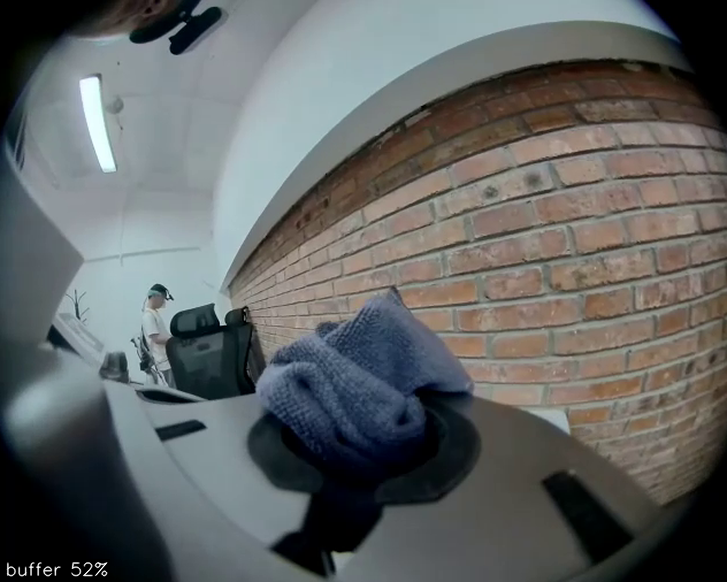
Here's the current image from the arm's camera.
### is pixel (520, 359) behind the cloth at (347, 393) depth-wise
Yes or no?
yes

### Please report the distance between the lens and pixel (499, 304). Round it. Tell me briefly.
11 inches or so.

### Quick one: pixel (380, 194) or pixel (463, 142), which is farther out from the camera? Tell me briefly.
pixel (380, 194)

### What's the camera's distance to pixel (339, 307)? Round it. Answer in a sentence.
That's 23 inches.

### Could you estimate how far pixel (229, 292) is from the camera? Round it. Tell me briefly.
89 inches or so.

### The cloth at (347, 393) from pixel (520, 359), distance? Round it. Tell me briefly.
~15 inches

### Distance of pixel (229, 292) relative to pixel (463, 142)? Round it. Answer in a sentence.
They're about 118 inches apart.

